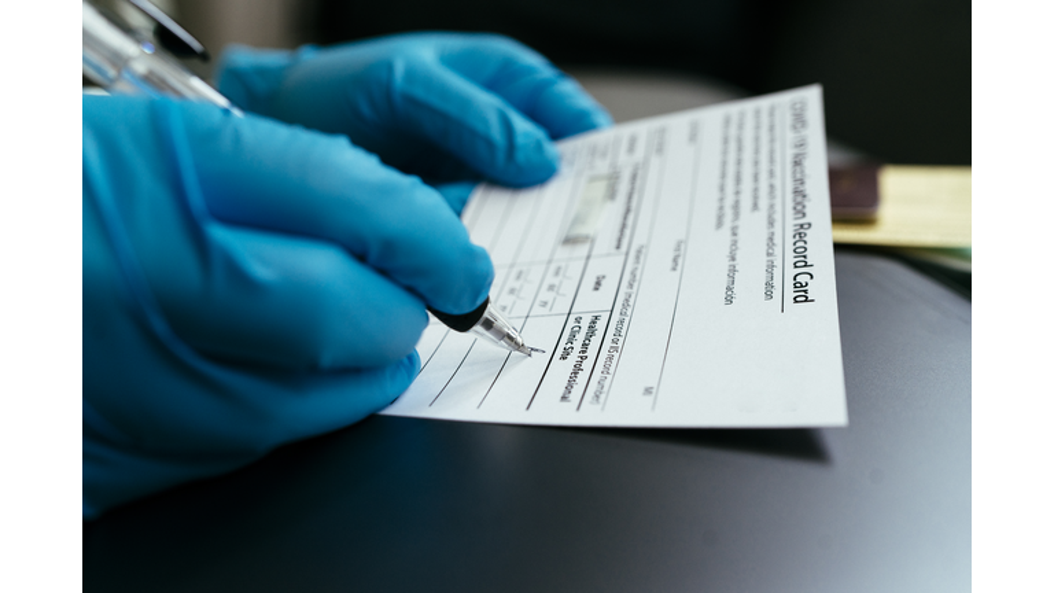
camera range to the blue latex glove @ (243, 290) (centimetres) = 12.0
